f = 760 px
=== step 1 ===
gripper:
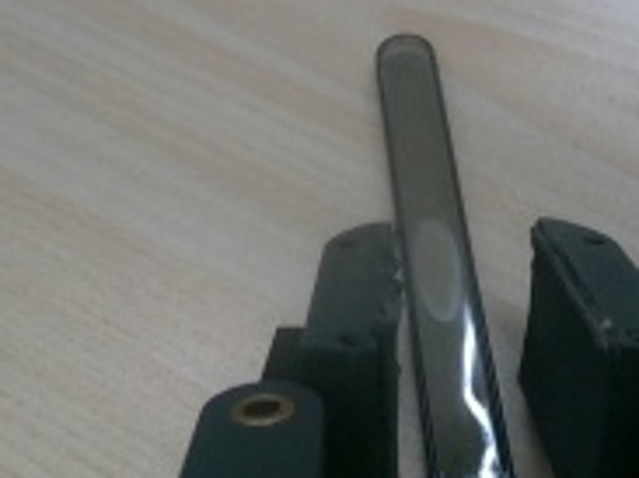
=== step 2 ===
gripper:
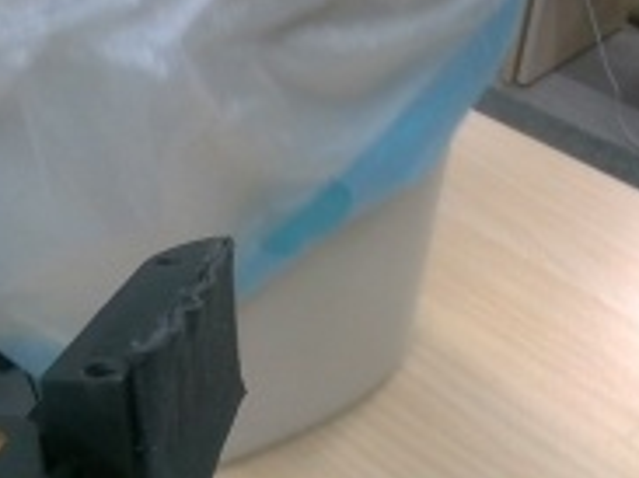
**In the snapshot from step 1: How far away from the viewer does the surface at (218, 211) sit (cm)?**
Around 13.3 cm.

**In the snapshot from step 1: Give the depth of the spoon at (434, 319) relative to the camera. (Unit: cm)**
That's 9.4 cm.

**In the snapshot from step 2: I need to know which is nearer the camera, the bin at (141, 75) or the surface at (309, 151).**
The bin at (141, 75), it seems.

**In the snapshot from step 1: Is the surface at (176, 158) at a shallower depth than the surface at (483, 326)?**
no

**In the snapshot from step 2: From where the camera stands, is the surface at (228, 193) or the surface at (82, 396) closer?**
Closer: the surface at (82, 396)

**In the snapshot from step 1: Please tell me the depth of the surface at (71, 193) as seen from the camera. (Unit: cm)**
The depth is 13.8 cm.

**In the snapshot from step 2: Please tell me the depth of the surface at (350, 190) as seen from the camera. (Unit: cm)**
It's roughly 24.0 cm from the lens.

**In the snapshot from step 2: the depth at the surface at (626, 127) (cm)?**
171.7 cm.

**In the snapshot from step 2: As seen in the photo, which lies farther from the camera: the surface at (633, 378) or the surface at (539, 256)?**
The surface at (539, 256) is further away.

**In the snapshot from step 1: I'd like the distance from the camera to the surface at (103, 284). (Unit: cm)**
I'd estimate 12.8 cm.

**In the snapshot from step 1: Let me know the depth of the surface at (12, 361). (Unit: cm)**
Depth: 12.2 cm.

